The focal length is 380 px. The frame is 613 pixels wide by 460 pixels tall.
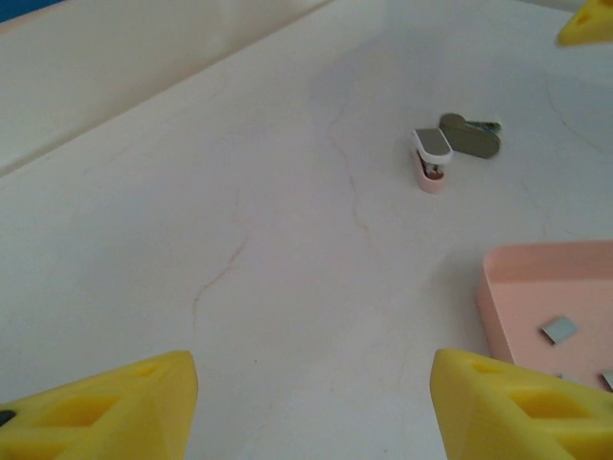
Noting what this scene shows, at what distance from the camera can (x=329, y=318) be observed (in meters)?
0.288

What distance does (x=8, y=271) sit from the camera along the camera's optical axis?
0.336 m

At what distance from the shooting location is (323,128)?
0.436 metres

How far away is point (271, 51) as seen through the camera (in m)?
0.563

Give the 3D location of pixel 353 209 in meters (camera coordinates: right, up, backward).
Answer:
(0.044, 0.019, -0.356)

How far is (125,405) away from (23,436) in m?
0.014

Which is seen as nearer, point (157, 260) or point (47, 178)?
point (157, 260)

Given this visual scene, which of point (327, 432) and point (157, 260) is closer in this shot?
point (327, 432)

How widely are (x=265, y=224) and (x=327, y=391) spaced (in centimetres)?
15.8

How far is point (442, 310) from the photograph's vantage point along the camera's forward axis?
0.286 metres

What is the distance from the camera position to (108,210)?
1.232 ft

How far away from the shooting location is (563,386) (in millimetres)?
70

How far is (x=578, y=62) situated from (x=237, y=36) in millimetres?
489

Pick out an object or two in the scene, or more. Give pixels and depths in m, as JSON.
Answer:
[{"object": "pink tray", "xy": [536, 288], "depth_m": 0.286}, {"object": "staple", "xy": [557, 329], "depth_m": 0.262}, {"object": "stapler", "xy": [433, 158], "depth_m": 0.339}]

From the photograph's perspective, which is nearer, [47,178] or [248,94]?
[47,178]

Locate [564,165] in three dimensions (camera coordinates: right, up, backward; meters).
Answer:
(0.259, 0.064, -0.375)

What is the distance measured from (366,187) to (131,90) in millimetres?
359

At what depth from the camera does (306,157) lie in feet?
1.333
